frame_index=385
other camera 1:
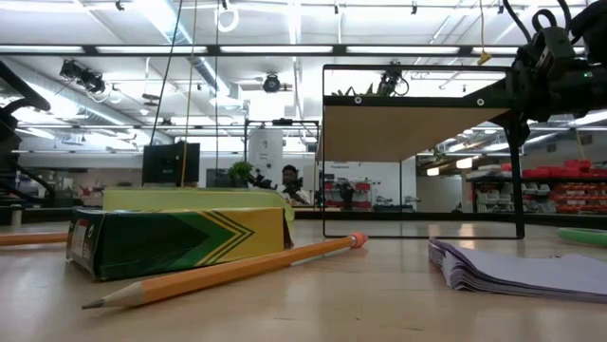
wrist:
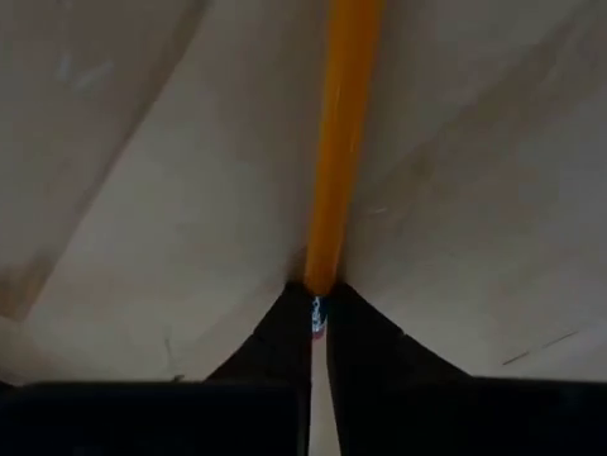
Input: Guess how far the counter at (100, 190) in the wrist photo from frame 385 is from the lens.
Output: Maybe 3.3 in.
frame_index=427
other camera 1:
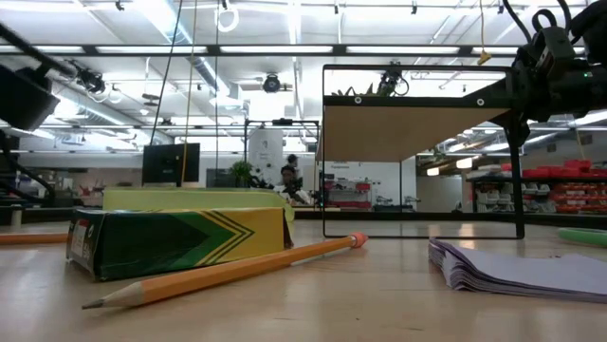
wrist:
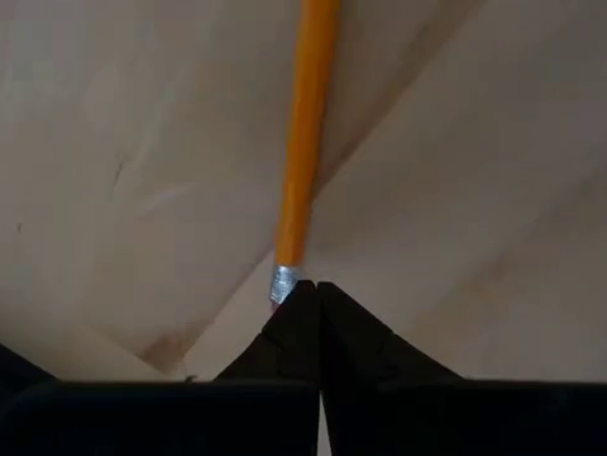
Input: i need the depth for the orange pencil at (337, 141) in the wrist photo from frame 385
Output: Estimated at 3.0 in.
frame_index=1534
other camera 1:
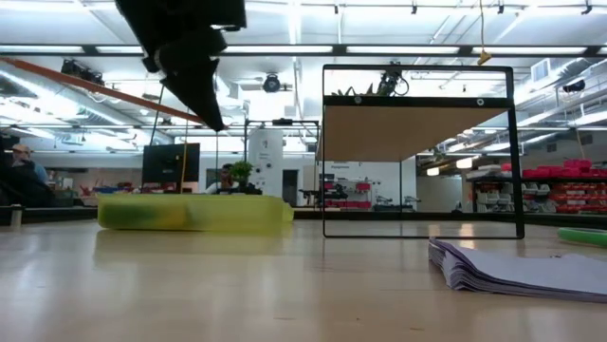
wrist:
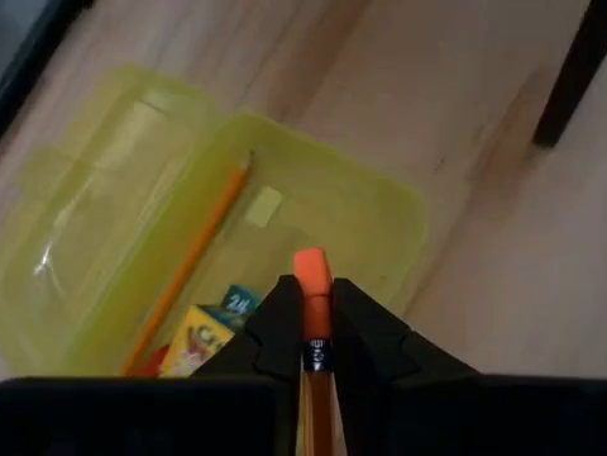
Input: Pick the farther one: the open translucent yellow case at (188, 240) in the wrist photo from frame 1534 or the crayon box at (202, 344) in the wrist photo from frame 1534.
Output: The open translucent yellow case is farther.
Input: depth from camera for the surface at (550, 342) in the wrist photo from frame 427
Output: 5.2 in or so.
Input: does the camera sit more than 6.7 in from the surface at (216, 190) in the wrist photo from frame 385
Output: no
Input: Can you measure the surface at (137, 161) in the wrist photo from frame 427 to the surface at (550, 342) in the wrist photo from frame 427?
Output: Best guess: 5.5 in.
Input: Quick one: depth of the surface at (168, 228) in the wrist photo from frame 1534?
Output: 10.6 in from the camera.
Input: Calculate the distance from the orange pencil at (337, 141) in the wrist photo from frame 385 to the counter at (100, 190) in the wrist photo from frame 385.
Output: roughly 2.0 in
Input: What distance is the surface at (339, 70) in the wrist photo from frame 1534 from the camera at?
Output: The depth is 10.7 in.
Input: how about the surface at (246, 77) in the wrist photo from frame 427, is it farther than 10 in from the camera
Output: no
